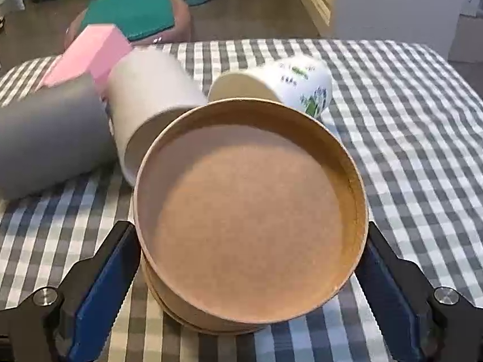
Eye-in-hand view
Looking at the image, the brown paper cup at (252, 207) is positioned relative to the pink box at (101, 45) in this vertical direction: down.
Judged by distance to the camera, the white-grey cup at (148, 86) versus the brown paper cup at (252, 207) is farther.
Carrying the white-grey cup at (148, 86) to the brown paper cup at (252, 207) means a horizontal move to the right in the frame.
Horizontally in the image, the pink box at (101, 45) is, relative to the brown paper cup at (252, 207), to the left.
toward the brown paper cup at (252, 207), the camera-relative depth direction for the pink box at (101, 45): closer
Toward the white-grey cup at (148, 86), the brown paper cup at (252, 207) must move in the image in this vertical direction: up.
